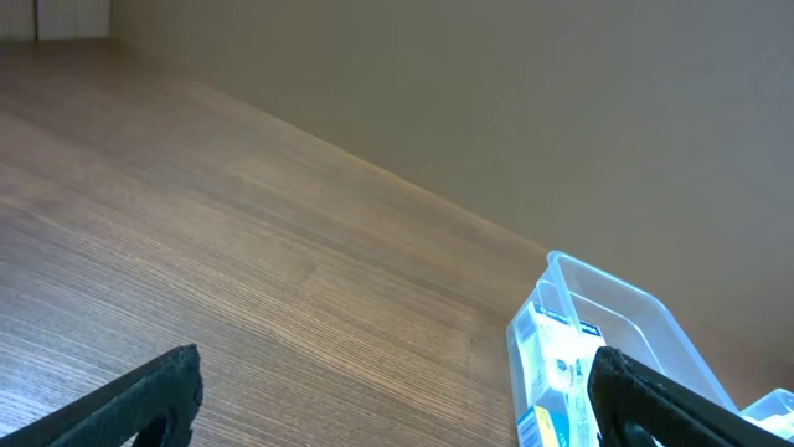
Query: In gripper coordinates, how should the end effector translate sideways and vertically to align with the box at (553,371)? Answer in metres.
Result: You'd move 0.118 metres to the right and 0.160 metres down.
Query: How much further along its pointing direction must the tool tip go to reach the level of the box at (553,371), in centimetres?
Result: 15.2 centimetres.
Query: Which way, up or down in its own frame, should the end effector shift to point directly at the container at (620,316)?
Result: You'd move down.
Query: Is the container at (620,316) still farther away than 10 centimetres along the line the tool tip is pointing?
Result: Yes.
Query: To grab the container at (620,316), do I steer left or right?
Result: Right!
